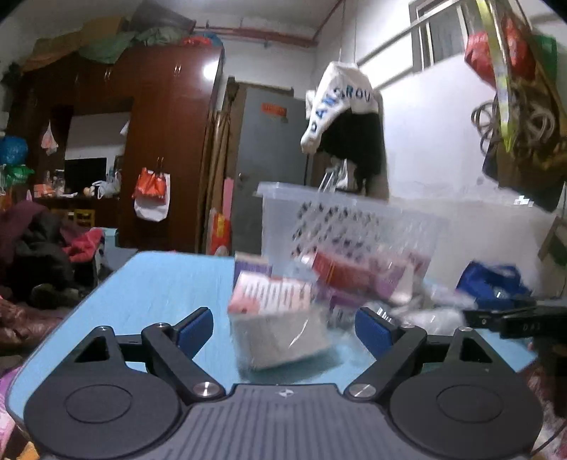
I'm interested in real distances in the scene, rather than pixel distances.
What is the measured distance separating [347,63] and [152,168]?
1.966 meters

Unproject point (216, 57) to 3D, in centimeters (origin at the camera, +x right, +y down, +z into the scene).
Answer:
(-65.5, -187.8, 199.2)

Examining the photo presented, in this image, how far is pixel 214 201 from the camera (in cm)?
260.3

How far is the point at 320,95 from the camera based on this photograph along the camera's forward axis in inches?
47.76

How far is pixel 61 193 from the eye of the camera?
2.018 m

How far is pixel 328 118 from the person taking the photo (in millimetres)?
1170

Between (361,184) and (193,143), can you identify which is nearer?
(361,184)

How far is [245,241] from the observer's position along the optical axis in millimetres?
2775

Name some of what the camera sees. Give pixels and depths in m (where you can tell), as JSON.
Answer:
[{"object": "clear plastic basket", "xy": [284, 212]}, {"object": "dark wardrobe", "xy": [160, 142], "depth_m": 2.083}, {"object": "blue bag", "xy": [493, 283], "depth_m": 0.646}, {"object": "blue table", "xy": [160, 283], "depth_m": 0.296}, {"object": "grey door", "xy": [273, 159], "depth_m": 2.674}, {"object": "red box", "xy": [340, 272], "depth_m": 0.264}]

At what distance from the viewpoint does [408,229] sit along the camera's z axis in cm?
32.6

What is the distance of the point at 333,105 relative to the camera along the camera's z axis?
1.172m

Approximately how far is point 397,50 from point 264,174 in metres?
1.837

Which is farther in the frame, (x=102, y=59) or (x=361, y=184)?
(x=102, y=59)

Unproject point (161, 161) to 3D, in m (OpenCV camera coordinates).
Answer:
(-1.124, -0.818, 2.127)

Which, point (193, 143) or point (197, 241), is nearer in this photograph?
point (193, 143)

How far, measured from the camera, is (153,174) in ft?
6.905

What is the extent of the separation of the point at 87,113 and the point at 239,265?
10.966ft

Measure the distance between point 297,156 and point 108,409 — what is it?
2.908m
